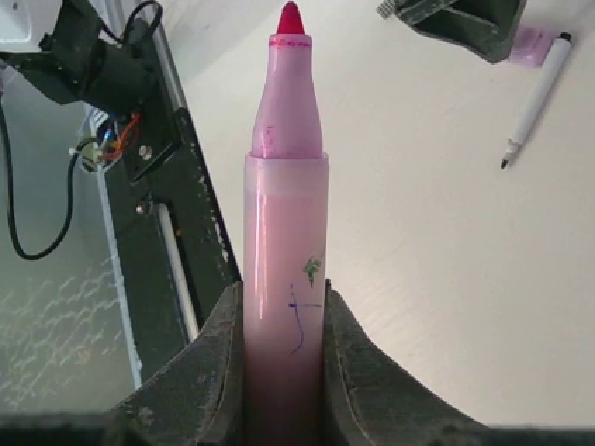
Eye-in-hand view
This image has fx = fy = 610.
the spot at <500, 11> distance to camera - 12.8 inches.
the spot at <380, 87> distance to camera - 17.4 inches.
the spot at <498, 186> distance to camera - 14.3 inches.
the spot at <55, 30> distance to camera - 20.0 inches.
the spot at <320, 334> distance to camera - 4.2 inches.
